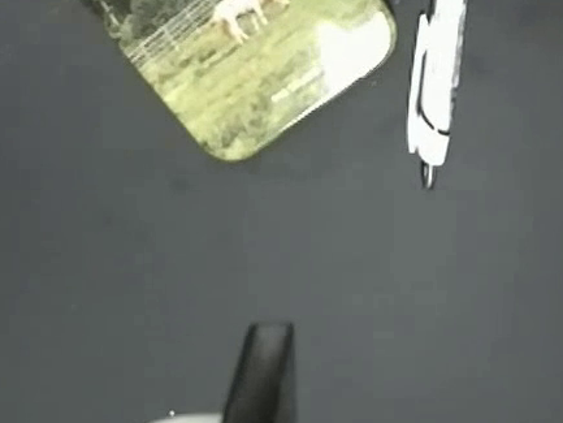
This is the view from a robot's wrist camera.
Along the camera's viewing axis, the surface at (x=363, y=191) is 32.6 centimeters out.
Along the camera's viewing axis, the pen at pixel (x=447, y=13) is 29.4 centimeters out.
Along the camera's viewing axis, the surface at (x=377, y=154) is 32.0 centimeters out.
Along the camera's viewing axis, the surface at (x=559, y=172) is 31.8 centimeters out.
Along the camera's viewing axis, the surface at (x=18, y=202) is 33.6 centimeters out.
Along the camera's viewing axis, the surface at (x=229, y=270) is 34.1 centimeters out.
